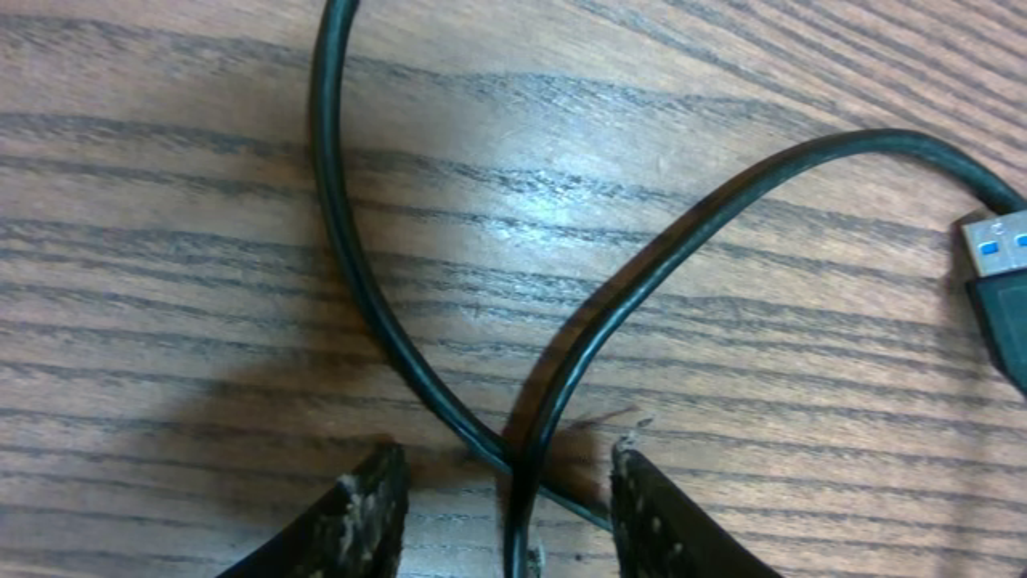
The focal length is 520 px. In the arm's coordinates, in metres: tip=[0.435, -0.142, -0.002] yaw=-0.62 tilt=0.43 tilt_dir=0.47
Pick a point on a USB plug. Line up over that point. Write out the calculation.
USB plug: pixel (997, 235)
Where the gripper would land: (504, 463)
Error right in the image ≈ 0.113 m
Error up in the image ≈ 0.045 m
Image right, in the arm's axes = (cos(yaw), sin(yaw)) = (cos(-0.62), sin(-0.62)) = (0.814, -0.581)
Image up, in the arm's axes = (-sin(yaw), cos(yaw)) = (0.581, 0.814)
Move = error right · image right + error up · image up = 0.113 · (0.814, -0.581) + 0.045 · (0.581, 0.814) = (0.118, -0.029) m
Goal = tip + move = (0.435, -0.142) + (0.118, -0.029) = (0.553, -0.171) m
Distance to move = √(0.118² + (-0.029)²) = 0.122 m
Lined up to begin with (within 0.02 m)? 0.122 ≥ 0.02, so no
